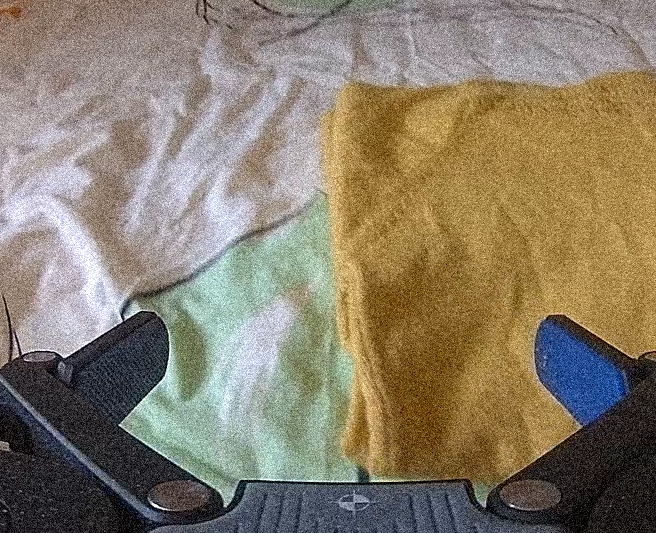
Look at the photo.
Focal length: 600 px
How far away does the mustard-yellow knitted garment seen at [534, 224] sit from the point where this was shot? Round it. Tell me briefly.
9 in.

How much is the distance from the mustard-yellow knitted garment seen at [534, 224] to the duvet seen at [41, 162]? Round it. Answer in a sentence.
The distance is about 11 in.

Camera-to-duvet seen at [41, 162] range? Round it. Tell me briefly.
Around 13 in.

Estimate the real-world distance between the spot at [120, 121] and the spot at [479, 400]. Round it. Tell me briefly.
Looks like 11 in.

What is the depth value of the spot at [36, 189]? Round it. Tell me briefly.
Estimated at 12 in.

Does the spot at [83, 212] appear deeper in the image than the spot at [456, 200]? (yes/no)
Yes.

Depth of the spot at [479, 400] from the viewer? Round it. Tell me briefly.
Somewhere near 7 in.

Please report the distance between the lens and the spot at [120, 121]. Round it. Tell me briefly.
Approximately 14 in.

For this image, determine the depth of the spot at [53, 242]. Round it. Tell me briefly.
Around 11 in.

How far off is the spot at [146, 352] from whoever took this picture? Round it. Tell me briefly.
Roughly 5 in.

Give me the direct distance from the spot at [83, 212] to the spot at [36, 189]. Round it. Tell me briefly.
Estimated: 2 in.

